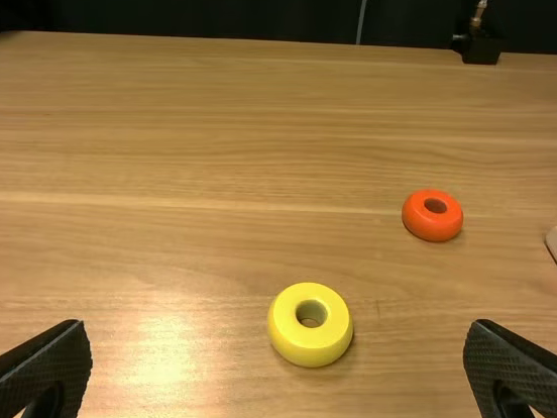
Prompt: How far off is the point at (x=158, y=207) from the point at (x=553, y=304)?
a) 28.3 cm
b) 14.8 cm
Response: a

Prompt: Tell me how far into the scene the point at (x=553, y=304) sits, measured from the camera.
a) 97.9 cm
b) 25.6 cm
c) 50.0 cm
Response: b

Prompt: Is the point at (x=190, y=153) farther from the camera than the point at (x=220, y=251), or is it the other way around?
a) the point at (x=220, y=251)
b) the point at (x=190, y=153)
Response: b

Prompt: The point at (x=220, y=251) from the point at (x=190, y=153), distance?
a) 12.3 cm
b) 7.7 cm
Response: a

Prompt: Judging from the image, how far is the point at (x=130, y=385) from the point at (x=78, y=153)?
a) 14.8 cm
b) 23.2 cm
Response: b

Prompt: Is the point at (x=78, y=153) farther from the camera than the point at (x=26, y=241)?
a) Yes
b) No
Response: a

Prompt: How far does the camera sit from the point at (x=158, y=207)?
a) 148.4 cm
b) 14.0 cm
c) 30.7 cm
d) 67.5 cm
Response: c

